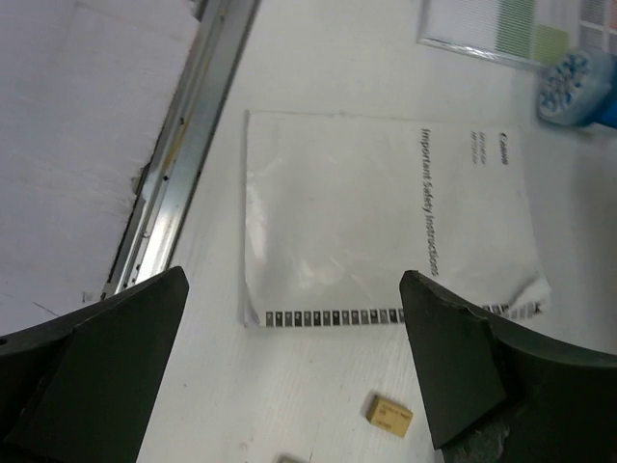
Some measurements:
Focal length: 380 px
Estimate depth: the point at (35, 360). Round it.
It's roughly 7 cm from the lens.
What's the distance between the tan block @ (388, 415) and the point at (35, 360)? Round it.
It's about 30 cm.
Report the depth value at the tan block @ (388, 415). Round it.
The depth is 31 cm.
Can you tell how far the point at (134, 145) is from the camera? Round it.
Maybe 31 cm.
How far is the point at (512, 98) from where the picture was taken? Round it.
About 37 cm.
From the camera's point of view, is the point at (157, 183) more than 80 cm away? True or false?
false
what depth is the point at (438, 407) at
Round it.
11 cm or so.
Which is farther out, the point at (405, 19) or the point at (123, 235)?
The point at (405, 19) is the farther one.
